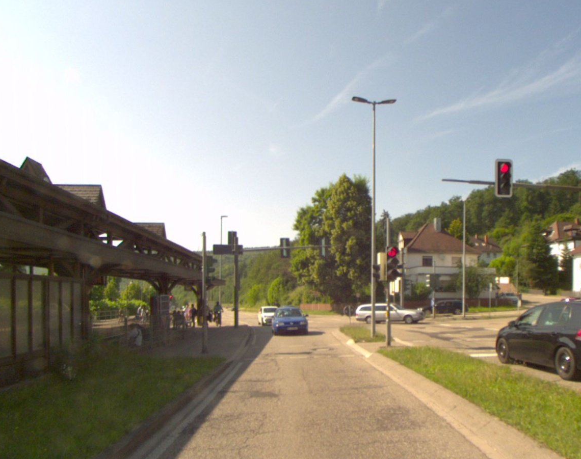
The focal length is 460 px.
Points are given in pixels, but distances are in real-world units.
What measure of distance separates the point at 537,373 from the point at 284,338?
13604 mm

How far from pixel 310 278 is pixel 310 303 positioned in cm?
1555

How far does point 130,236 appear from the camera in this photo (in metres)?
20.6

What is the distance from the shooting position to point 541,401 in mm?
6171

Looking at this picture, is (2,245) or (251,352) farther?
(251,352)

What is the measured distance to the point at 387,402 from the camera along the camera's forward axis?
7.17m

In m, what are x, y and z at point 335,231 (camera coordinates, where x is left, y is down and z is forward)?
(-5.60, 0.37, 55.70)

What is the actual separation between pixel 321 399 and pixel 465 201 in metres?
31.0

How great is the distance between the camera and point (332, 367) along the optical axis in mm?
11730

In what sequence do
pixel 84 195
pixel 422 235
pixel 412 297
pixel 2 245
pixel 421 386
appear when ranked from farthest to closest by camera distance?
pixel 422 235
pixel 412 297
pixel 84 195
pixel 2 245
pixel 421 386

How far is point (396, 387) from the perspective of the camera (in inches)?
335

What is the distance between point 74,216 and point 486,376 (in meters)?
13.0

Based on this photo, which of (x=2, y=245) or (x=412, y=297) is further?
(x=412, y=297)

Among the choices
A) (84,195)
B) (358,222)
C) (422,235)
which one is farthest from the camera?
(422,235)

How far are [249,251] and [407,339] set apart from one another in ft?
51.1

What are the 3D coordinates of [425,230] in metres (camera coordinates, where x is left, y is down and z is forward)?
(-19.31, 0.18, 64.82)

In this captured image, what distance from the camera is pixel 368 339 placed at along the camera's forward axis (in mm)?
17701

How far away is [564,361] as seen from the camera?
7828 mm

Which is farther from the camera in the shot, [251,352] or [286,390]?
[251,352]

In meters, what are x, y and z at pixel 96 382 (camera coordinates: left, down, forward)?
(3.95, 3.18, 9.49)

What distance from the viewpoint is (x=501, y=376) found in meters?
7.90

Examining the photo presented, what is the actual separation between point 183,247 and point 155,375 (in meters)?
16.6

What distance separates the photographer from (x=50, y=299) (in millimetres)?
12261
